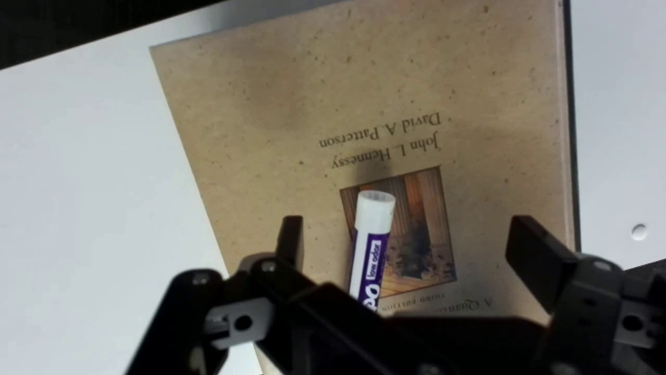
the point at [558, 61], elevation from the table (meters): 0.097
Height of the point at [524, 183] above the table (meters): 0.096
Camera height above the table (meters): 0.281
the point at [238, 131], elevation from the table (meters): 0.096
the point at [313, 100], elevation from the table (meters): 0.096
